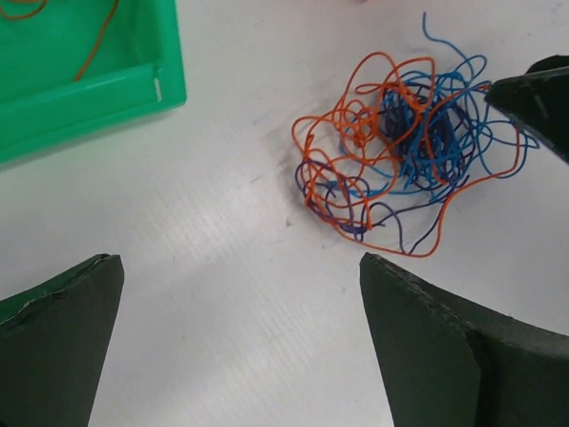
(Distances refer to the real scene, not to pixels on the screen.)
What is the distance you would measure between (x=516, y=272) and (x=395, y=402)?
0.28m

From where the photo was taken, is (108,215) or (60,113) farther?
(108,215)

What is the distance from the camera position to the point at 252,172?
0.27 meters

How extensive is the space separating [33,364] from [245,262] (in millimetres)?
182

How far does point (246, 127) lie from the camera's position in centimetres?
27.0

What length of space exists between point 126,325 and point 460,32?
332 mm

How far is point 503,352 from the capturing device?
0.234 feet

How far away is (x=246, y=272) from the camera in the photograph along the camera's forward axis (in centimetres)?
26.4

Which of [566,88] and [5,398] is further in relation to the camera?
[566,88]

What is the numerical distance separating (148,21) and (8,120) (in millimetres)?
84

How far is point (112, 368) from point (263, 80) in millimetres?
203

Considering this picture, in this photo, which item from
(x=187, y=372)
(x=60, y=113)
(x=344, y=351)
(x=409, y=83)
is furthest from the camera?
(x=409, y=83)

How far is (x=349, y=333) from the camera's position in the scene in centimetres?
28.8

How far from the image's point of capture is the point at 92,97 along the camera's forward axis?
20.0cm

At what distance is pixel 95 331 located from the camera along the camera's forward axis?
12.1 centimetres

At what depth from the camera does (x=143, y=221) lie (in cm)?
24.1

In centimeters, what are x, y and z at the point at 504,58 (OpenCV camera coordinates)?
(18.1, -12.8, 36.0)

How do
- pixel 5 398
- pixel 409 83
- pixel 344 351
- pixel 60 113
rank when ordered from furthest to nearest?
1. pixel 409 83
2. pixel 344 351
3. pixel 60 113
4. pixel 5 398

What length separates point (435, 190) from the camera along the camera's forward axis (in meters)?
0.32

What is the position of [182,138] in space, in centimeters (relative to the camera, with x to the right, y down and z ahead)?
(-6.4, -4.7, 25.4)

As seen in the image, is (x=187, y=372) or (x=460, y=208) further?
(x=460, y=208)

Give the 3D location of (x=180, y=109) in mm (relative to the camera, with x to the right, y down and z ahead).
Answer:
(-65, -65, 255)

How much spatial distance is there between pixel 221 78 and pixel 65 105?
0.343ft
